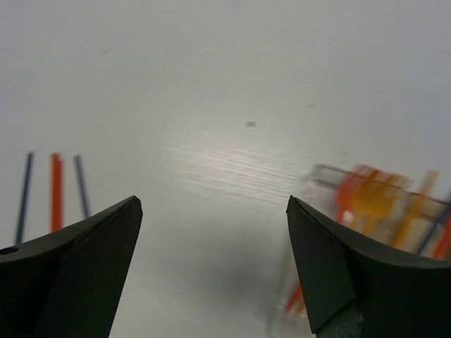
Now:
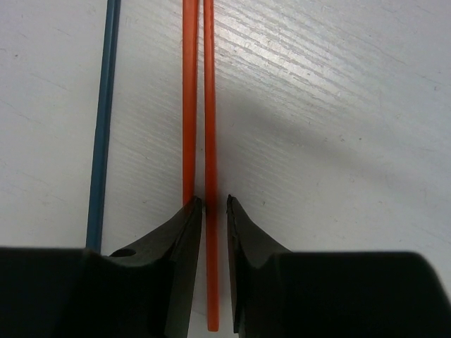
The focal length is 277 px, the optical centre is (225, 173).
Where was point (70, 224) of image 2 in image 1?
hidden
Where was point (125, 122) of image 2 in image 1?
[38, 211]
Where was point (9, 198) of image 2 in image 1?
out of view
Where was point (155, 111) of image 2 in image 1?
[50, 205]
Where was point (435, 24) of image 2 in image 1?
[149, 160]
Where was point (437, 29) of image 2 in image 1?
[151, 161]
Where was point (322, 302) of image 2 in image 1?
on the gripper
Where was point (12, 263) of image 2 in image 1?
on the gripper
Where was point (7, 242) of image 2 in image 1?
out of view
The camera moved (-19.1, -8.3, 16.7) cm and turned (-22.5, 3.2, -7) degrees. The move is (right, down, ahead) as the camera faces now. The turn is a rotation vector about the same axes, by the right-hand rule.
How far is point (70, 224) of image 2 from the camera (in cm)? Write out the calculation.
Same point in image 1: hidden, so can't triangulate
Depth ≈ 15.8 cm
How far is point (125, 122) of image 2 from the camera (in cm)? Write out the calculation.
Same point in image 1: (38, 211)
Lens distortion: small
Without the rotation = (38, 211) rotated by (22.5, -3.2, 7) degrees = (9, 73)
Disparity in x = 9 - 125 = -116 px
Pixels from centre = 9 - 225 = -216 px
Depth = (focal length · move right - pixels from centre · move ahead) / disparity = (277 · (-19.1) - (-216) · 16.7) / (-116) = (-5290.7 - (-3607.2)) / (-116) = -1683.5 / (-116) = 14.5 cm
